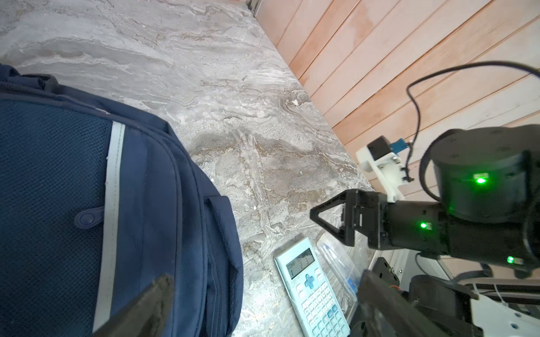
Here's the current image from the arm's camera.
If this photo were flipped horizontally, which side would the navy-blue fabric backpack at pixel <115, 214> be on, left or right? right
If a tool sits on the right side of the pale blue calculator in the camera's view and pushes it sideways, will the pale blue calculator move away from the gripper? no
